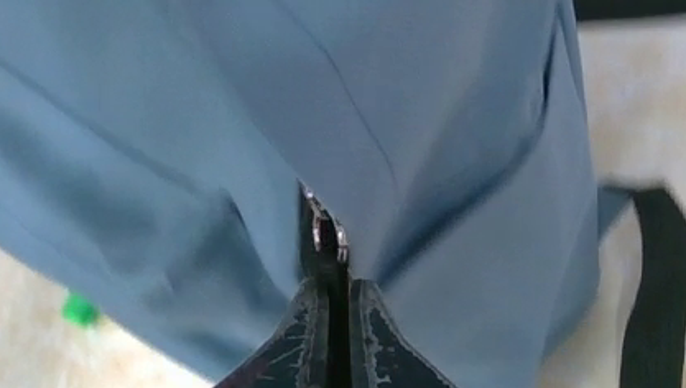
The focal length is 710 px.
1. For the point at 9,383 and the point at 375,370, whose distance to the camera is larger? Format: JSON
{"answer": "point at 9,383"}
2. For the point at 482,20 and the point at 510,364, whose distance to the camera is larger? Format: JSON
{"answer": "point at 510,364"}
3. For the point at 642,198 and the point at 333,355, whose distance to the camera is larger? Format: JSON
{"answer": "point at 642,198"}
